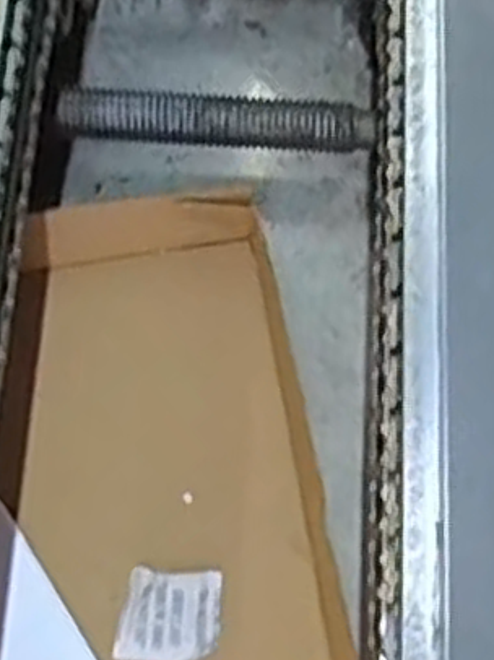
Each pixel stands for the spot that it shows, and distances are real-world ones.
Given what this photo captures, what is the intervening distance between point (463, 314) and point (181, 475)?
0.465 feet

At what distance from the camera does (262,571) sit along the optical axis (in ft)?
1.243

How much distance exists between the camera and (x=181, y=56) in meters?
0.481

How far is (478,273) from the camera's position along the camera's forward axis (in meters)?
0.307

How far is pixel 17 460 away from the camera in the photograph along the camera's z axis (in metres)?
0.398

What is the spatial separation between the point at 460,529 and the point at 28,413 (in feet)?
0.633

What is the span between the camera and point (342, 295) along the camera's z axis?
0.427 metres

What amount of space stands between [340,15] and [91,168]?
0.444 feet

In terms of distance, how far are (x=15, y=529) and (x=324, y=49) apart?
253 mm

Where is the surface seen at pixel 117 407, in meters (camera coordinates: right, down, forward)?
(-0.050, 0.030, 0.407)

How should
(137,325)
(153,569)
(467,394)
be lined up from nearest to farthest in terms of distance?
(467,394), (153,569), (137,325)

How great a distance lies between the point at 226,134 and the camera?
0.421 m

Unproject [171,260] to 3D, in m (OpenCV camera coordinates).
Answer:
(-0.031, -0.028, 0.430)

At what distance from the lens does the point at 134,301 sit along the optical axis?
1.389ft

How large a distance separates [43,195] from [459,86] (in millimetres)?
183

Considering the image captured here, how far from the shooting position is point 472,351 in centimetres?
29.7

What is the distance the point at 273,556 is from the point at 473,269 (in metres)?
0.137

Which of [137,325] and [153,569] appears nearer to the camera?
[153,569]

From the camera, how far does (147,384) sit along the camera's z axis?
411mm

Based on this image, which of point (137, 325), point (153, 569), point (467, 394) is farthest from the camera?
point (137, 325)

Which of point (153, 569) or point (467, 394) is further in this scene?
point (153, 569)

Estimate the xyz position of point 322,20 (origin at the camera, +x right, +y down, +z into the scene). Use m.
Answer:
(0.035, -0.141, 0.487)
